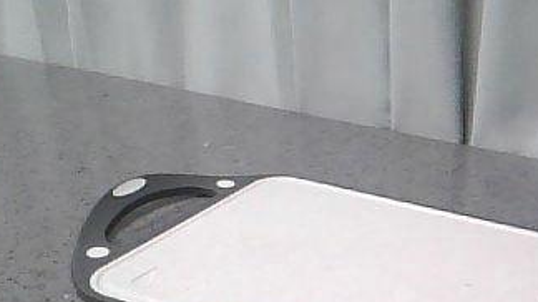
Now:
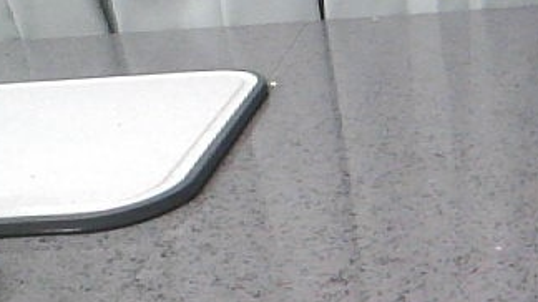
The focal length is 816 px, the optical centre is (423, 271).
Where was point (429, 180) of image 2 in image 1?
out of view
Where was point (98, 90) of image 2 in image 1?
[452, 229]
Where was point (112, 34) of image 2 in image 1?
[464, 145]
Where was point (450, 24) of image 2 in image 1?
out of view
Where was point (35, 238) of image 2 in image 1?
out of view
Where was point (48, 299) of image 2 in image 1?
out of view
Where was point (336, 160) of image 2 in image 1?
out of view
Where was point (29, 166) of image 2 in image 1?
out of view
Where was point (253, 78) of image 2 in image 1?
out of view
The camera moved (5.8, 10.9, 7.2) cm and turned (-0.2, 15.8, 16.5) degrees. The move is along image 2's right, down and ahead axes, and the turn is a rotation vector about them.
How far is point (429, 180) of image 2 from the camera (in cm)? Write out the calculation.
Match in image 1: out of view, so can't triangulate
Estimated depth ≈ 40.3 cm
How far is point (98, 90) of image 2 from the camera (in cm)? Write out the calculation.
Match in image 1: (452, 229)
Lens distortion: small
With the camera's turn undone = (452, 229) rotated by (0.2, -15.8, -16.5) degrees = (212, 251)
Parallax in y = 251 − 90 = 161 px
Pixels from centre = 251 − 271 = -20 px
Depth = (focal length × move down − pixels from centre × move ahead) ÷ parallax = (816 × 10.9 − (-20) × 7.2) ÷ 161 = (8894.4 − (-144)) ÷ 161 = 9038.4 ÷ 161 = 56.1 cm
